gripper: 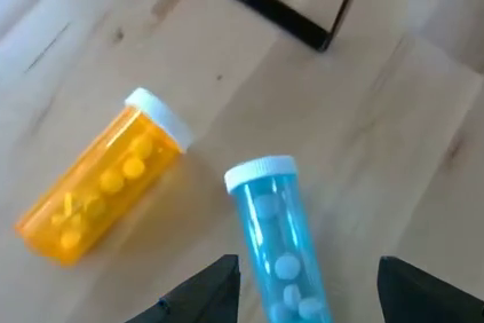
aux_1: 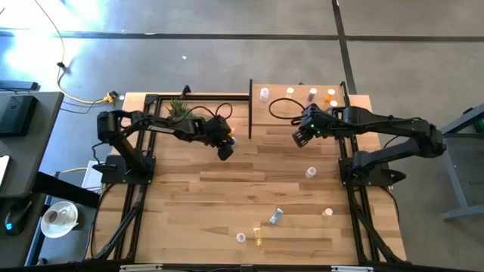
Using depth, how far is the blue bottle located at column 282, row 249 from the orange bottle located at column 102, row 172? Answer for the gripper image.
~7 centimeters

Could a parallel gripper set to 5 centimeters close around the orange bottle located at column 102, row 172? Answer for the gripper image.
Yep

